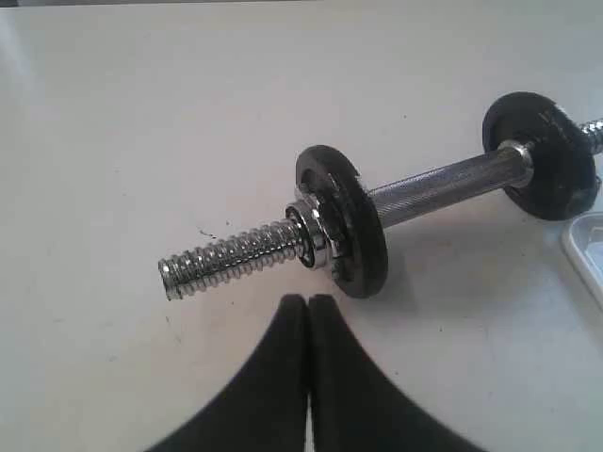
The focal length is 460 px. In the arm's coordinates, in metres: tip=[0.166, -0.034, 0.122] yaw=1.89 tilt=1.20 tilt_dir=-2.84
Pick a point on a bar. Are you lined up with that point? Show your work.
Bar: pixel (434, 185)
Where the gripper would land, going straight down: below the picture
Error right in the picture ≈ 0.075 m
Error up in the picture ≈ 0.127 m
Picture right, in the arm's axes = (cos(yaw), sin(yaw)) = (cos(1.89), sin(1.89)) = (-0.314, 0.949)
Picture up, in the arm's axes = (-sin(yaw), cos(yaw)) = (-0.949, -0.314)
Move = error right × picture right + error up × picture up = 0.075 × (-0.314, 0.949) + 0.127 × (-0.949, -0.314) = (-0.144, 0.031) m
Goal = tip + move = (0.166, -0.034) + (-0.144, 0.031) = (0.022, -0.003) m
Length of the move = √((-0.144)² + 0.031²) = 0.147 m
Lined up (within 0.02 m)? 0.147 ≥ 0.02, so no
